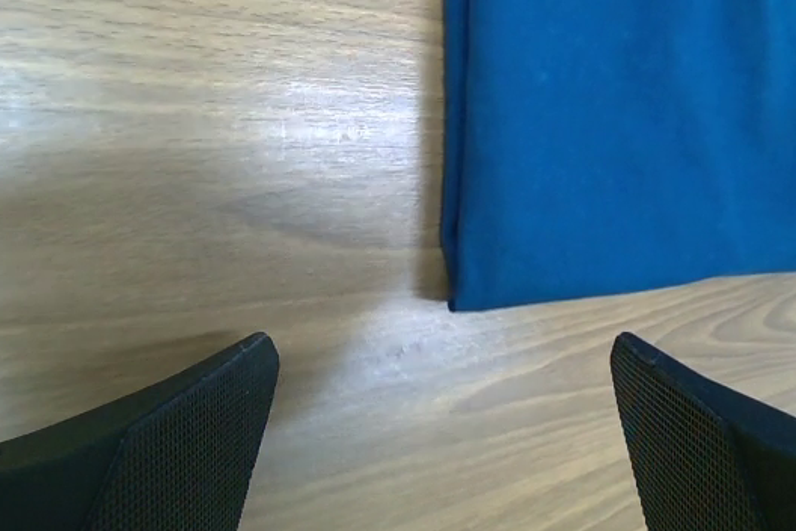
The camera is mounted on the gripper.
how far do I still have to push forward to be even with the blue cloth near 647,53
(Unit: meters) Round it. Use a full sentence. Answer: The approach depth from the fingertips to the blue cloth near 647,53 is about 0.11 m.
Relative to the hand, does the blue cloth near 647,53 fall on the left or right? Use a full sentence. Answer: In this image, the blue cloth near 647,53 sits on the gripper's right.
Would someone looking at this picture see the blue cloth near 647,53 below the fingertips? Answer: No.
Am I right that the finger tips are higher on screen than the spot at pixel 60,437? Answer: Yes.
